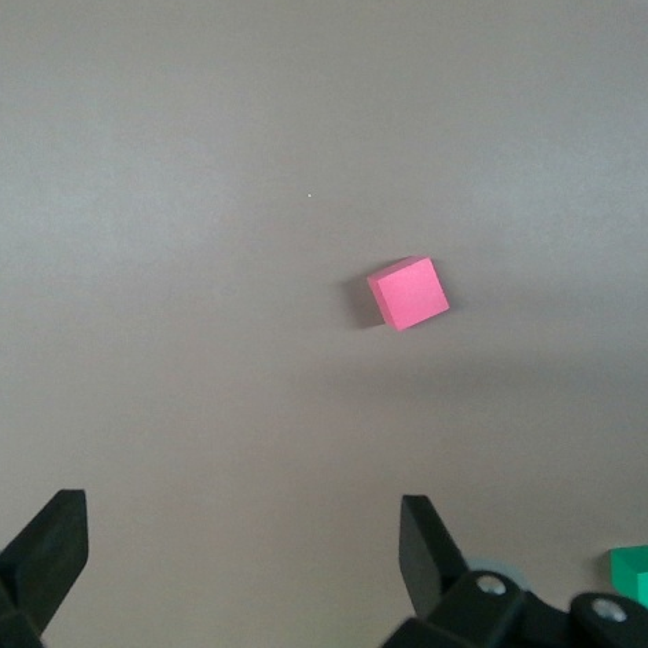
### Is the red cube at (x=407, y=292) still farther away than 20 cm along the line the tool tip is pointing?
Yes

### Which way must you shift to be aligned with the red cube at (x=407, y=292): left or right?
right

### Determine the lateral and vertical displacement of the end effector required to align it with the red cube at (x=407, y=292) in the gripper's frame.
Right: 14.5 cm and up: 6.0 cm

